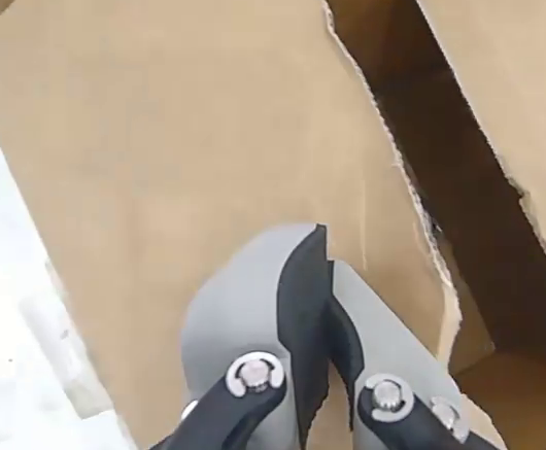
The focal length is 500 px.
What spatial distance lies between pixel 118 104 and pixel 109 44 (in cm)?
2.0

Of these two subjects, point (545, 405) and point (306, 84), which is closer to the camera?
point (306, 84)

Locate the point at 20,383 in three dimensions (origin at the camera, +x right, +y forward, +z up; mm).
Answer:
(-157, 311, -99)

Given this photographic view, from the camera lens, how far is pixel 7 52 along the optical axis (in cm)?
18.1

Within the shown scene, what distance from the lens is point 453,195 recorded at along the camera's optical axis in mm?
365

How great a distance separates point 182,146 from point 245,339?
82 millimetres

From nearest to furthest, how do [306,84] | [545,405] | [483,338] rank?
[306,84] → [545,405] → [483,338]

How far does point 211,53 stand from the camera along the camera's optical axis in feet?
0.529

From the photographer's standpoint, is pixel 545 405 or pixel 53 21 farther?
pixel 545 405

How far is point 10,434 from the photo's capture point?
303mm

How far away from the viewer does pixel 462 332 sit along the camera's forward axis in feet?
1.122

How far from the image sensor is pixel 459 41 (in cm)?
22.8

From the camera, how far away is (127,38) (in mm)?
168

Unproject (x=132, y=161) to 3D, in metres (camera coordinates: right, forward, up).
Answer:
(-0.045, 0.167, 0.021)

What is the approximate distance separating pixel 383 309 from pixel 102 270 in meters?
0.099

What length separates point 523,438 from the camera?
7.90 inches

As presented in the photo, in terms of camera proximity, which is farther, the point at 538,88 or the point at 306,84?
the point at 538,88

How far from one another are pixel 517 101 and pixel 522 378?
0.515 feet

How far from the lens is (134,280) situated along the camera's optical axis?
0.165 m

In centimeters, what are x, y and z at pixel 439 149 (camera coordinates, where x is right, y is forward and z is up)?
(12.8, 37.2, 5.8)

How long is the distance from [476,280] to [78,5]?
0.991ft

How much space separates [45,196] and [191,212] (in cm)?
5.3

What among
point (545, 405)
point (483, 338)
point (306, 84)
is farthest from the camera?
point (483, 338)
